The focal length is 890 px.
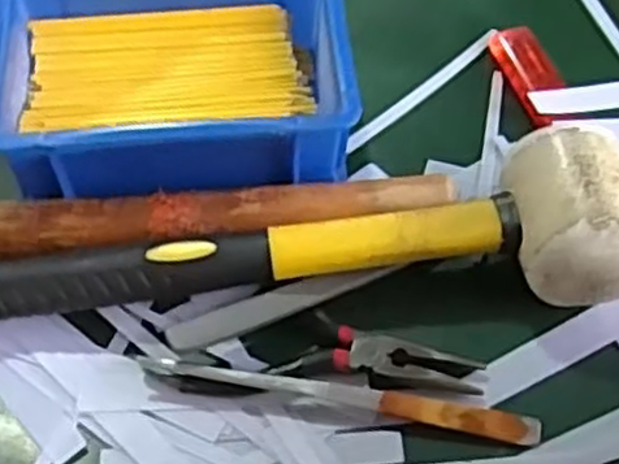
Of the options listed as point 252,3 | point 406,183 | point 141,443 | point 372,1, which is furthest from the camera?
point 372,1

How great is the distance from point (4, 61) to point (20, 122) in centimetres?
2.7

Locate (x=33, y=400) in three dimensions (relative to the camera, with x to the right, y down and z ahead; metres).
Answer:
(-0.104, 0.063, 0.334)

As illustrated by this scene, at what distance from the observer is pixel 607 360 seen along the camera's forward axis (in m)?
0.348

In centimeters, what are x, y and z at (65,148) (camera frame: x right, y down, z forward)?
(-9.5, -3.2, 35.0)

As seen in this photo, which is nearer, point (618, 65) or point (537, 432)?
point (537, 432)

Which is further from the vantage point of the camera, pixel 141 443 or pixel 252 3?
pixel 252 3

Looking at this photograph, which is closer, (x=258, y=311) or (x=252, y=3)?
(x=258, y=311)

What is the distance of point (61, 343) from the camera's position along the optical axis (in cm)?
34.8

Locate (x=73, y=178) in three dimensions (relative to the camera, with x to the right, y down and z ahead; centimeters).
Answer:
(-9.4, -2.1, 35.7)

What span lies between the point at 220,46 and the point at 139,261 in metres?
0.111

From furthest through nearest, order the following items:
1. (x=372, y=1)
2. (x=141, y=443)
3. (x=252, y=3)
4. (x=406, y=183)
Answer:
(x=372, y=1) > (x=252, y=3) > (x=406, y=183) > (x=141, y=443)

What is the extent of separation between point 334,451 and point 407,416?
0.098ft

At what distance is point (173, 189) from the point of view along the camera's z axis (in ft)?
1.200

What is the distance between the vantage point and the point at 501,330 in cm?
35.2

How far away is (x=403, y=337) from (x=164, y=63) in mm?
159

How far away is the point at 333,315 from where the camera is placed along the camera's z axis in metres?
0.349

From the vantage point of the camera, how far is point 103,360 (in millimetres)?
344

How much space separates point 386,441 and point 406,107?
0.532 ft

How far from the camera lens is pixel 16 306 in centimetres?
33.8

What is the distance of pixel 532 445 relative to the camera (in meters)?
0.328

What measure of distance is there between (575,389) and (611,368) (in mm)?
18

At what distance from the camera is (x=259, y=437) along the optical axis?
32.8 cm
